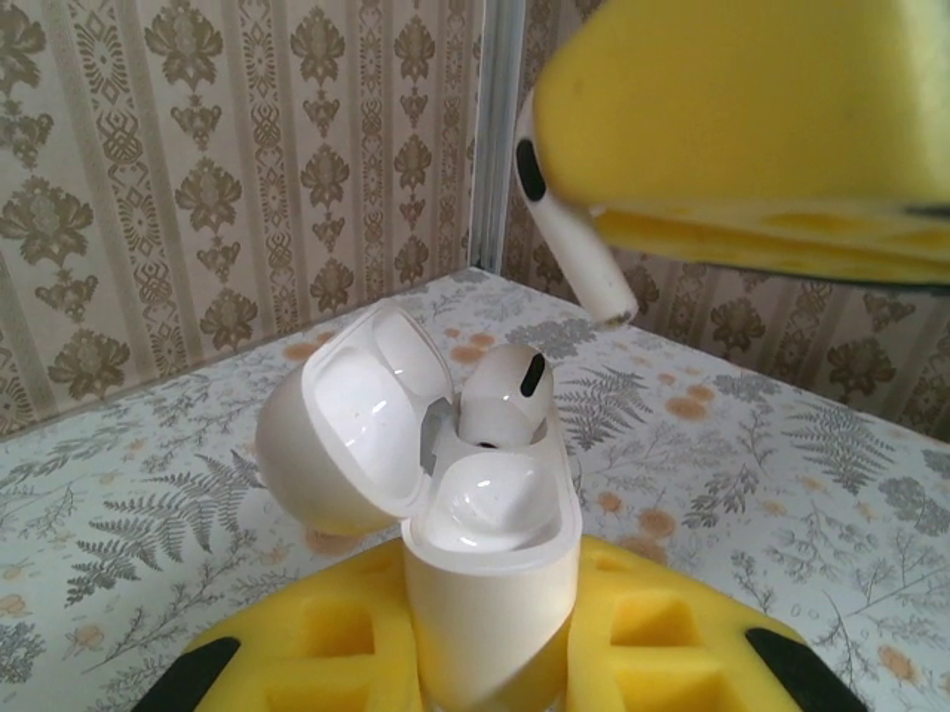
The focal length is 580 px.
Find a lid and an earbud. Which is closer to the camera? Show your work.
Lid: at (342, 423), depth: about 6.3 cm
Earbud: at (509, 392), depth: about 9.4 cm
Depths: 6.3 < 9.4
Answer: lid
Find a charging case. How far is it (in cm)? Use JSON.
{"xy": [361, 451], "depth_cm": 6.3}
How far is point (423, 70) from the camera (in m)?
0.724
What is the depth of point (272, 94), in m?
0.585
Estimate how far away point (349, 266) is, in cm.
74.7
